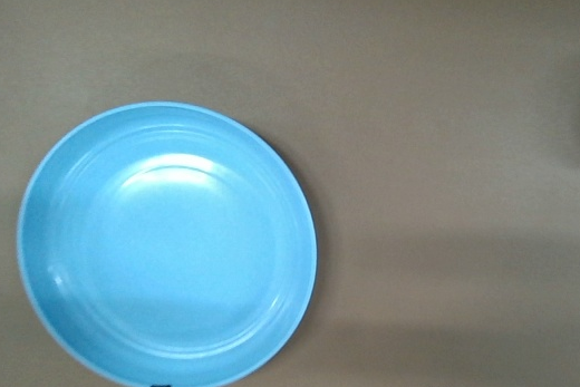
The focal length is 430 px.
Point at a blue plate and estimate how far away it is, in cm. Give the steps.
Location: (166, 240)
Endpoints: (18, 247), (315, 247)
Size in pixels = 315 − 18 = 297 px
Actual size ≈ 19.7 cm
Depth = focal length × actual size / size in pixels = 430 × 19.7 / 297 = 28.5 cm
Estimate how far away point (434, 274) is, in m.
0.32
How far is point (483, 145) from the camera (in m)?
0.30
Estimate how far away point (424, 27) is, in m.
0.29
